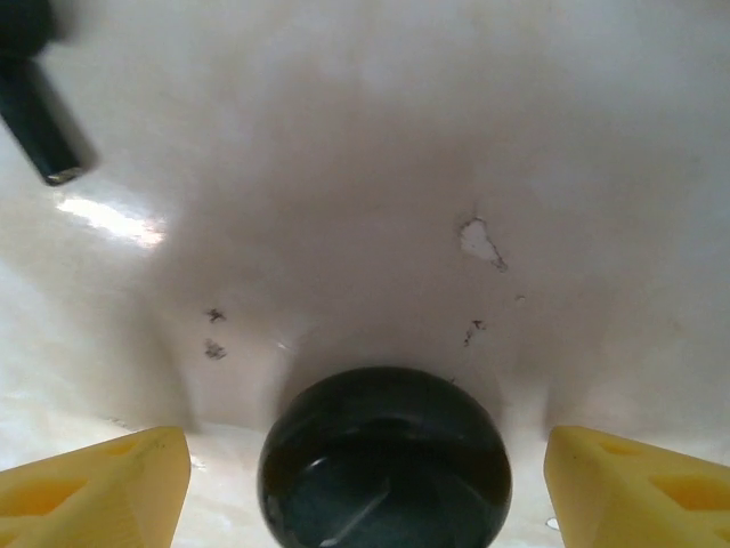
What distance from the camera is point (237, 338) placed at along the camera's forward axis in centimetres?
8.9

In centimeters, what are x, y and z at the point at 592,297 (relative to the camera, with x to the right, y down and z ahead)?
(4.2, 0.3, 8.3)

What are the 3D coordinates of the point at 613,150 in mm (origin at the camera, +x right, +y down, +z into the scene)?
(40, -21, 72)

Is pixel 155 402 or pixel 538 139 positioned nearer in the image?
pixel 538 139

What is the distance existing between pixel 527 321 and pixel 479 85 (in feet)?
0.144

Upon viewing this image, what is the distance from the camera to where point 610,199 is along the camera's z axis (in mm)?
75

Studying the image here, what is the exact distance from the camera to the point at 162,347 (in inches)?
3.55

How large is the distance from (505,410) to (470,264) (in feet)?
0.116

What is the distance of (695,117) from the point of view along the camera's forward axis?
0.228ft

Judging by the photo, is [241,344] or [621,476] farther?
[241,344]

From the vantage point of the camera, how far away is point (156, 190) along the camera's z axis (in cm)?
7.6

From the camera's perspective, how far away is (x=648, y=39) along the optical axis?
0.065 metres

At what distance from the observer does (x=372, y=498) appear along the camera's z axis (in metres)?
0.079

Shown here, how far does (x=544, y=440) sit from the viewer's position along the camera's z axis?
9.8 centimetres

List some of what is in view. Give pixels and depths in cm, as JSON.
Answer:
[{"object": "black round charging case", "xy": [383, 458], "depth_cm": 7.7}, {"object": "black earbud", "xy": [43, 129], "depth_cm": 7.0}]

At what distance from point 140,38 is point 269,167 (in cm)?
2.6

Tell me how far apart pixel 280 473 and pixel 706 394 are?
0.288ft
